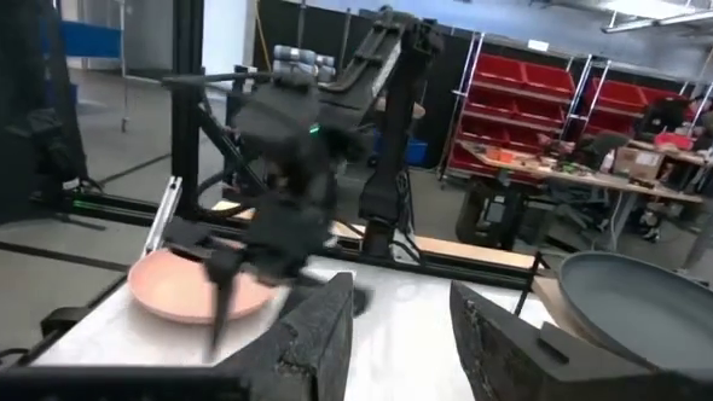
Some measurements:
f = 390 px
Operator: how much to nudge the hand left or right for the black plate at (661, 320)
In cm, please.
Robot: right: 30.5 cm
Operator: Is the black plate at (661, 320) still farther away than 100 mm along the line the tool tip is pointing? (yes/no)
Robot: yes
